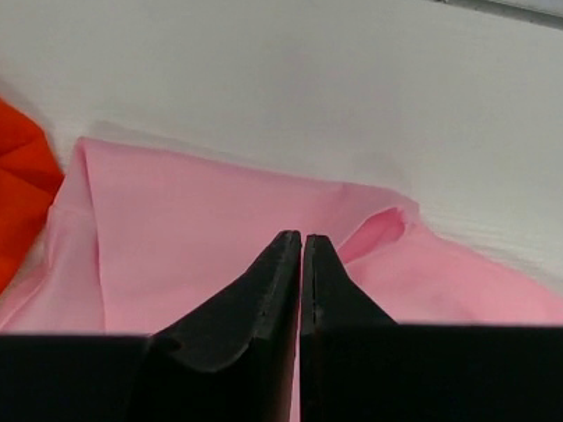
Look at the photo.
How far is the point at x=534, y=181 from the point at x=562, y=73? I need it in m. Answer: Around 0.070 metres, point to point.
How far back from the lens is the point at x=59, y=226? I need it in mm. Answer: Roughly 258 millimetres from the viewpoint.
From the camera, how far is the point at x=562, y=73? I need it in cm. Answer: Roughly 31.1 centimetres.
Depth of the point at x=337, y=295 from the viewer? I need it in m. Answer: The camera is 0.097 metres from the point at x=337, y=295.
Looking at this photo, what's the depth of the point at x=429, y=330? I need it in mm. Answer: I'd estimate 35 millimetres.
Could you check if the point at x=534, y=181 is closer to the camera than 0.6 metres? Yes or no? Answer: yes
